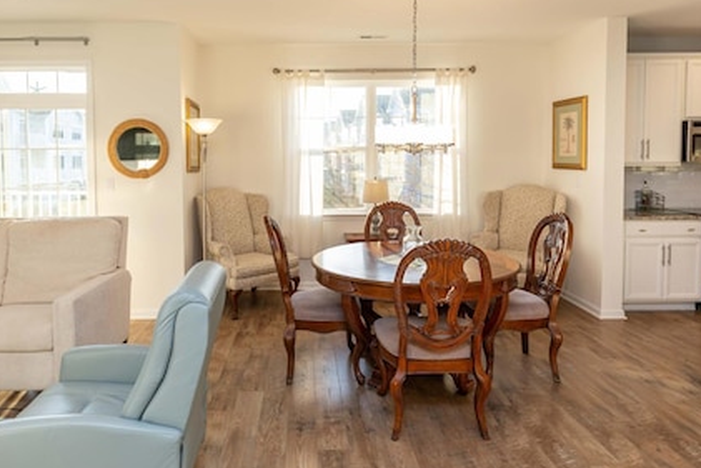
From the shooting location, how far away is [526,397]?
402cm

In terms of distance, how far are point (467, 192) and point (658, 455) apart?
4177mm

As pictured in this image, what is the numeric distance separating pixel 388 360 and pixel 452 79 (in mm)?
4238

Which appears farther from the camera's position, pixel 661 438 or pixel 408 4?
pixel 408 4

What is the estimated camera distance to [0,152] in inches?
233

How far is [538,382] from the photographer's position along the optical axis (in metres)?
4.30

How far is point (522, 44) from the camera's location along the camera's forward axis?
23.7ft

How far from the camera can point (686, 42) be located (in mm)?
6985

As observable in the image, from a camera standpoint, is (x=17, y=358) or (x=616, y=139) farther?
(x=616, y=139)

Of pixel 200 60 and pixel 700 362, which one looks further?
pixel 200 60

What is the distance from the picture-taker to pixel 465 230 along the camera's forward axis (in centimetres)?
721

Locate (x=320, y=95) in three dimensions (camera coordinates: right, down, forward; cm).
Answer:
(-30, -136, 709)

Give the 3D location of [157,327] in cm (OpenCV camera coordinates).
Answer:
(-63, 30, 228)

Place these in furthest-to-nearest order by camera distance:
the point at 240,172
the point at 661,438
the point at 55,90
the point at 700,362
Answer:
the point at 240,172, the point at 55,90, the point at 700,362, the point at 661,438

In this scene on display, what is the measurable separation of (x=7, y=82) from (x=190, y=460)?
4.55 m

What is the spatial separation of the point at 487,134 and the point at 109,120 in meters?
3.66

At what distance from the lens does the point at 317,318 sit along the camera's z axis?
4165 mm

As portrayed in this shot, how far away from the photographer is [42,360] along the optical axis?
148 inches

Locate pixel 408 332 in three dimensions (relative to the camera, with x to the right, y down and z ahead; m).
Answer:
(0.27, 0.46, 3.35)

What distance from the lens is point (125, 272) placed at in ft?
15.0

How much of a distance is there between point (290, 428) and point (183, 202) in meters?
3.02

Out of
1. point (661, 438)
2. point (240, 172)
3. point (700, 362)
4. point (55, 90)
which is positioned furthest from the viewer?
point (240, 172)

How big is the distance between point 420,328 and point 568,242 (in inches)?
46.2
